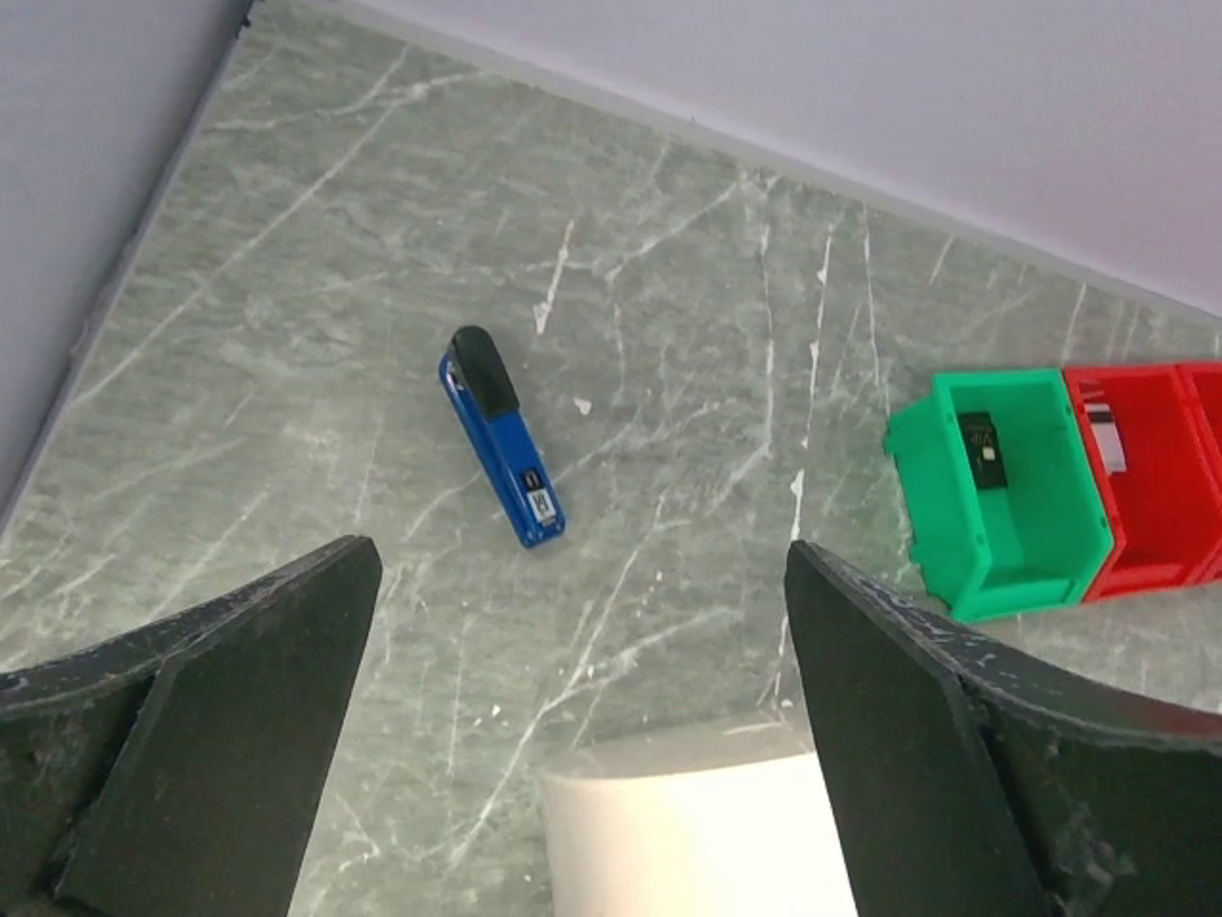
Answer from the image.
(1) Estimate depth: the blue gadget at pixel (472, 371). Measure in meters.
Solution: 0.487 meters
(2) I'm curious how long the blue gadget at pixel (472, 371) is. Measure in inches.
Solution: 5.9 inches
